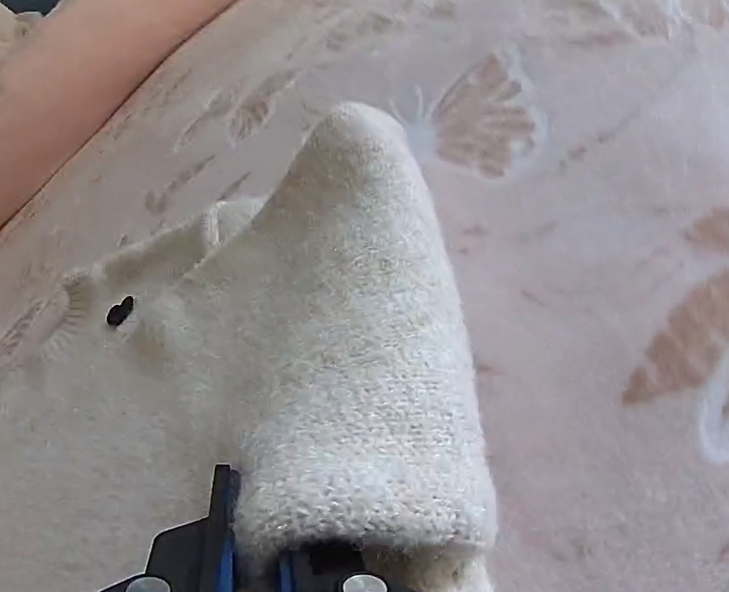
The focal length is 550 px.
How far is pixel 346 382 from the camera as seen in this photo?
12.6 centimetres

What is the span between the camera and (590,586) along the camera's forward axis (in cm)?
10.5

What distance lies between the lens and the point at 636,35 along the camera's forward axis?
0.707ft

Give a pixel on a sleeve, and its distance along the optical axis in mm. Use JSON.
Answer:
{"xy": [367, 318], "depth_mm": 141}

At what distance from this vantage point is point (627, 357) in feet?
0.45

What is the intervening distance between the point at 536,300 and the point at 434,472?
0.08 meters

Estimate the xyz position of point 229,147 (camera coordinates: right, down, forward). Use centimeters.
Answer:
(-8.7, -10.0, 35.1)

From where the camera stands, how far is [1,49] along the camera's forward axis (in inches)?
37.57

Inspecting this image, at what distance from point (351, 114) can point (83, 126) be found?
585mm

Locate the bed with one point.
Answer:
[697, 15]

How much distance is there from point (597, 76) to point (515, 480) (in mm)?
173

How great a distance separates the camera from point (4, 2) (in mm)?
1102

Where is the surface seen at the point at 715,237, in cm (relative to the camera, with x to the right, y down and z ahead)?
(10.6, -1.9, 14.1)

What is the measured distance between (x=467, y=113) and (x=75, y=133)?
0.60m

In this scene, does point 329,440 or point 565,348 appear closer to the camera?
point 329,440

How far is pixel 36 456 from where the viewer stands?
23.9cm

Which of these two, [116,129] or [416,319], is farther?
[116,129]

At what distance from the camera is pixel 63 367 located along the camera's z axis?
10.89 inches

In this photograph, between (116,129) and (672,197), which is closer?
(672,197)
